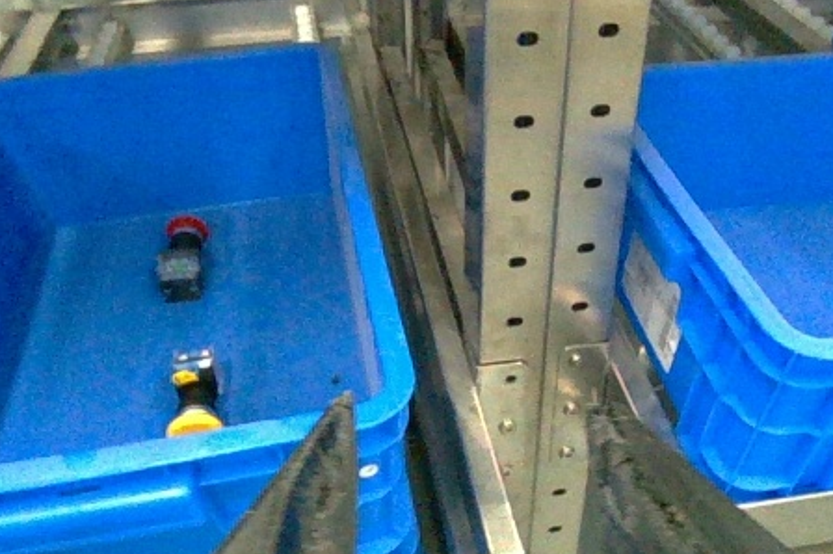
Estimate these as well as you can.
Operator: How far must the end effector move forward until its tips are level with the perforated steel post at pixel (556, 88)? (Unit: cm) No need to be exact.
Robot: 32 centimetres
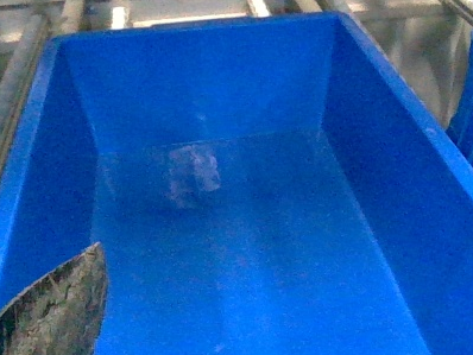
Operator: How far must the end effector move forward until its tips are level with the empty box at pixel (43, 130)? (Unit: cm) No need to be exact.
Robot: 33 centimetres
